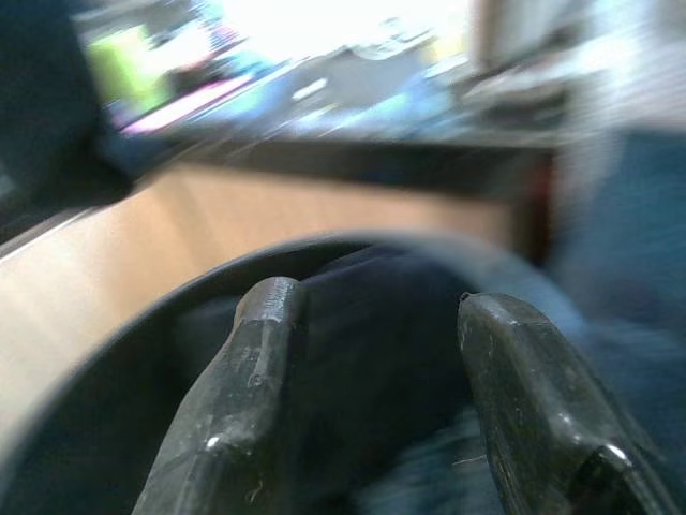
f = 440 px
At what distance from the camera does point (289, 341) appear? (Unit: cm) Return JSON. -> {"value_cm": 7.2}
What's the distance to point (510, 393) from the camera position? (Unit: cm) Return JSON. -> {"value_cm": 7.0}
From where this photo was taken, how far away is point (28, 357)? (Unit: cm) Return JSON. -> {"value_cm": 98.4}
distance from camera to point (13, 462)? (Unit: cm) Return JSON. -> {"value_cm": 22.4}
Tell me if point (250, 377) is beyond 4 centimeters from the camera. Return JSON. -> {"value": true}
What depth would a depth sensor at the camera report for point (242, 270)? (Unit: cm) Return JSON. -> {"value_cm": 32.7}
